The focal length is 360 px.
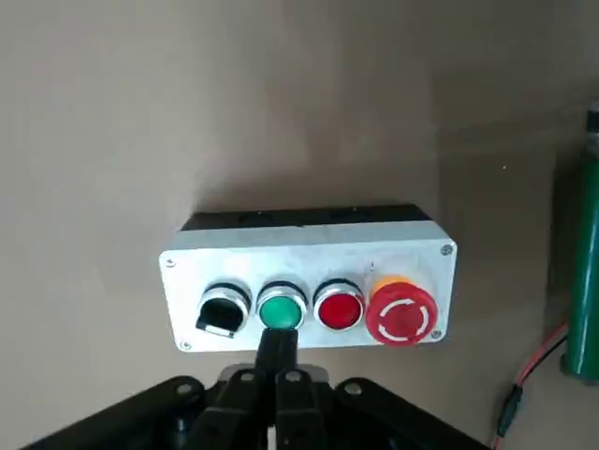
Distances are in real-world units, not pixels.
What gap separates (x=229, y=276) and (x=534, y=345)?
27.4cm

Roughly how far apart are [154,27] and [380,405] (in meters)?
0.238

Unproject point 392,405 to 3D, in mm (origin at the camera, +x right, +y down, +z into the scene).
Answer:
(24, 46, 95)

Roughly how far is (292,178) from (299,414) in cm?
18.8

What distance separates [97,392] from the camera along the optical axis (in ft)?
1.055

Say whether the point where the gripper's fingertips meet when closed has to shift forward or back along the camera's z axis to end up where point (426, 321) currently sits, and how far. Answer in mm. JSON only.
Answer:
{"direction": "forward", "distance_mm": 39}

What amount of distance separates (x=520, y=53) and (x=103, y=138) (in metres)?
0.278

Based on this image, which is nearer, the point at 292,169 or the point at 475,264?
the point at 292,169

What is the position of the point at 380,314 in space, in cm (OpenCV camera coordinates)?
(4.2, 4.5, 19.4)

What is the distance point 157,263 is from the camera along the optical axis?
27.7cm

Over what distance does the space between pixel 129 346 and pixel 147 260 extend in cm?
8.5

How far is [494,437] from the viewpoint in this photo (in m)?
0.352

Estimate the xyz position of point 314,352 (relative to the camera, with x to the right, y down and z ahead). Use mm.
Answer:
(11, 105, 310)

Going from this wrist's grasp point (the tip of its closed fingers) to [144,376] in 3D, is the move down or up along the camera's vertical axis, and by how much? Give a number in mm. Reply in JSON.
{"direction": "down", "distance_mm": 77}

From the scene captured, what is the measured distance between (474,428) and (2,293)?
0.431 m

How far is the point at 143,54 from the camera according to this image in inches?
8.86

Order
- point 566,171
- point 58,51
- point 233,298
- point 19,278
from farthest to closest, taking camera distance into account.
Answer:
point 19,278, point 566,171, point 58,51, point 233,298

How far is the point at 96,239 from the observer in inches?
10.59

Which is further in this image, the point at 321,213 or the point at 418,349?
the point at 418,349

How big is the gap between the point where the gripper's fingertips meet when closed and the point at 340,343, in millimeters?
78

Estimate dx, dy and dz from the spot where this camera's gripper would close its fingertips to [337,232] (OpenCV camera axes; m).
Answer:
(0.030, -0.049, 0.062)

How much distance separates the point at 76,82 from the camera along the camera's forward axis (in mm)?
230

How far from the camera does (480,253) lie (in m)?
0.279

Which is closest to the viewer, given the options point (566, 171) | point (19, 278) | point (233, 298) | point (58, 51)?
point (233, 298)

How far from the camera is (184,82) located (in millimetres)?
231

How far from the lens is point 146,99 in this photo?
23.5 cm

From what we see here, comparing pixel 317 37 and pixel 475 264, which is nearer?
pixel 317 37
